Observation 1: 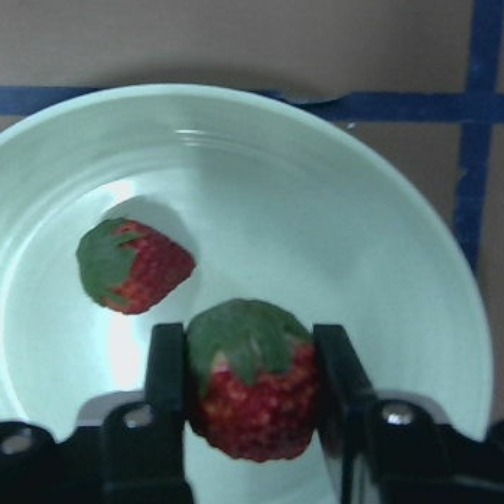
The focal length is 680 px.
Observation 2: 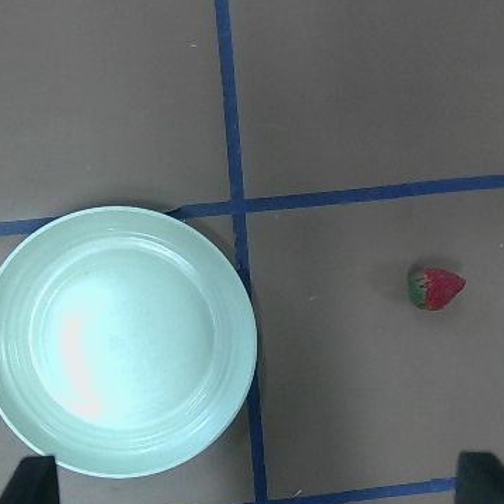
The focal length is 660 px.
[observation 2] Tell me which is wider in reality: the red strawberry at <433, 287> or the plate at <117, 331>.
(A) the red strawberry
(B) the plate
(B) the plate
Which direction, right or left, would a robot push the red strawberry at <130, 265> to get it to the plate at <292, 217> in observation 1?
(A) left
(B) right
(B) right
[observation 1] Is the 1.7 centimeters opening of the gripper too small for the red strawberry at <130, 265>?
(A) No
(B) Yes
(B) Yes
